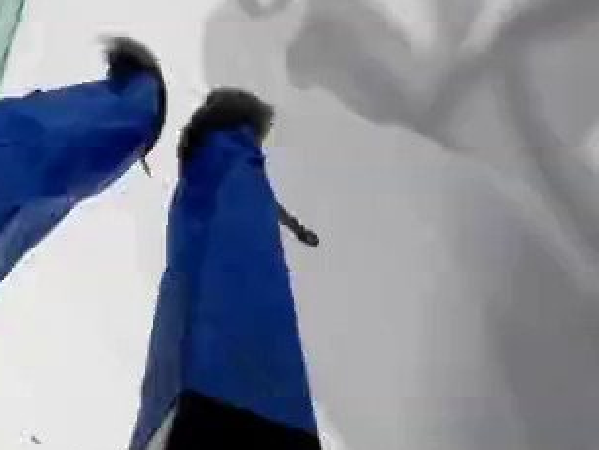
- What distance is there between pixel [53, 345] and pixel [153, 257]?
a: 6.1 cm b: 3.8 cm
- a
- Say the depth of pixel [85, 245].
a: 249.6 cm b: 117.1 cm c: 55.0 cm d: 25.8 cm
- d
- Camera distance of pixel [302, 239]?
a: 9.4 cm b: 4.3 cm c: 20.5 cm
- c
- Please determine whether pixel [53, 345] is closer to the camera than pixel [75, 12].
a: No b: Yes
- a
- Does pixel [36, 431] appear closer to the camera than pixel [153, 257] in this picture?
a: No b: Yes
- a
- Give the 3D distance separating pixel [414, 163] and pixel [75, 12].
a: 10.6 cm b: 5.6 cm
- a
- What's the depth to pixel [414, 163]?
a: 18.6 cm b: 35.9 cm c: 9.6 cm d: 69.6 cm
- a
